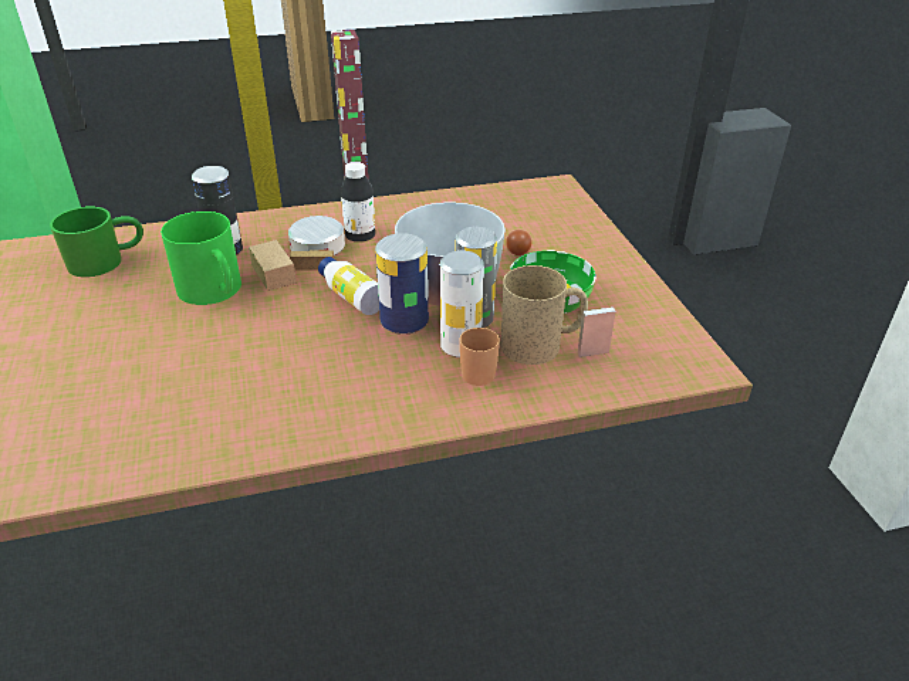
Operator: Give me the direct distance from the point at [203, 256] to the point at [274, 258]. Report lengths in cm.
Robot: roughly 11.1 cm
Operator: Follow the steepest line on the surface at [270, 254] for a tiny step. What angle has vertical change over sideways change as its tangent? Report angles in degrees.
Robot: roughly 0 degrees
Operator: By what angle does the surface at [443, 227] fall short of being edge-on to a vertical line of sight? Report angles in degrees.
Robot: roughly 7 degrees
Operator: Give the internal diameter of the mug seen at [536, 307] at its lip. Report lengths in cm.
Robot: roughly 7.6 cm
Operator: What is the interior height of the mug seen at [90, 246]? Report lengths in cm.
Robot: roughly 7.3 cm
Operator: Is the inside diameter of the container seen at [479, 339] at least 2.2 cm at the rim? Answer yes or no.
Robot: yes
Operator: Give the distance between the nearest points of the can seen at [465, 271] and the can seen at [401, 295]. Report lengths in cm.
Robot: roughly 3.6 cm
